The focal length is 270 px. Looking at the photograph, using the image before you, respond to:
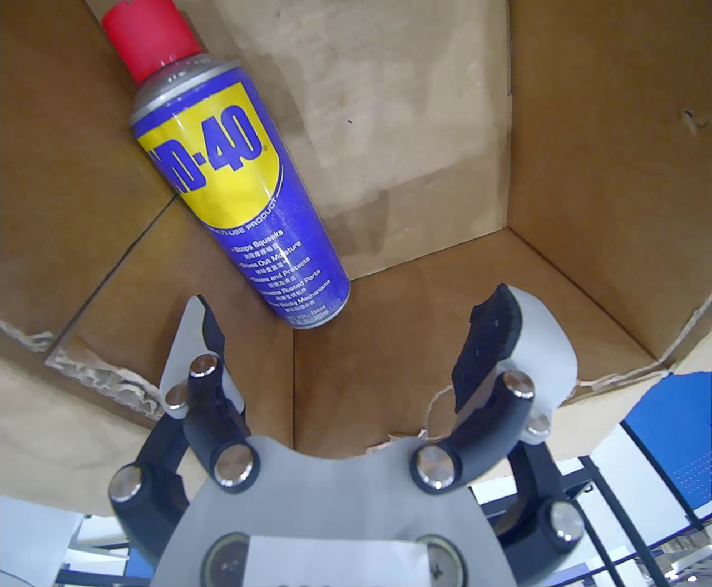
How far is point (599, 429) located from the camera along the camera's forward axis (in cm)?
16.5

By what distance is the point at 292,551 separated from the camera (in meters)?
0.05

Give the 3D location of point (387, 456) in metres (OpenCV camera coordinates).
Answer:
(0.010, 0.039, 0.059)

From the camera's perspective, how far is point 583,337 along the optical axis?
15.8 centimetres

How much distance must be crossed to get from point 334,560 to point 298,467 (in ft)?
0.06

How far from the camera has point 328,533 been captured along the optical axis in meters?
0.05

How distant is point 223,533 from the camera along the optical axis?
0.05m

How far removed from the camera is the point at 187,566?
4.8 centimetres

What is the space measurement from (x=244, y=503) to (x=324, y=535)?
0.02 m

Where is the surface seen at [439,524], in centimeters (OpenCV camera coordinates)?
(2.0, 5.0, 5.2)

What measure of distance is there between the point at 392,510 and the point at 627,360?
176 mm

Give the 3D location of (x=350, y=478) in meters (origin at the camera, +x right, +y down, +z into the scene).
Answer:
(0.001, 0.043, 0.057)

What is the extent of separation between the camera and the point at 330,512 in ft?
0.17

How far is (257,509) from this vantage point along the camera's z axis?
0.176ft

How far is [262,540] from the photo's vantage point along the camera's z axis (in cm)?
5.0
